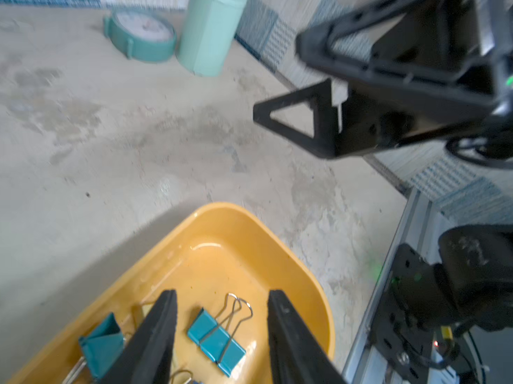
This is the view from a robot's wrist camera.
The binder clip located at (208, 333): how far in front of the fingers, along the direction the hand points? (in mm) Leave out the unit. 64
to point at the binder clip located at (208, 333) how must the gripper move in left right and up down
(in mm) Leave out the unit. Use signs: + is left and down. +14, +135
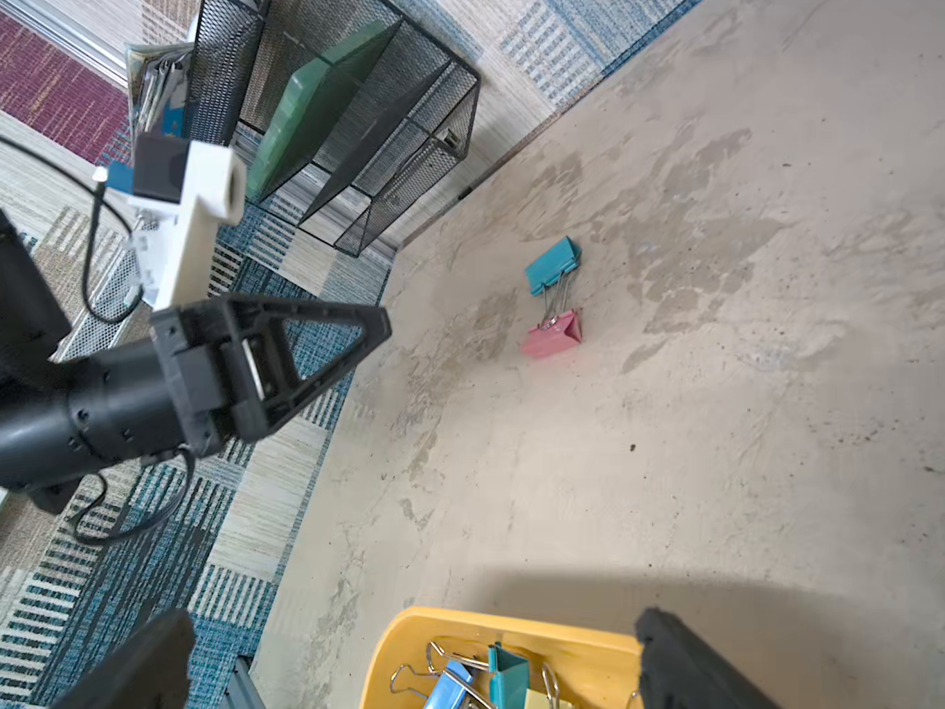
The blue clip located at (557, 261): how far in front of the fingers, along the direction the hand points? (in mm) Leave out the unit. 360
to point at the teal clip located at (511, 667) how must the gripper move in left right and up down
(in mm) Leave out the unit. Count left and down as positive. -54, +165
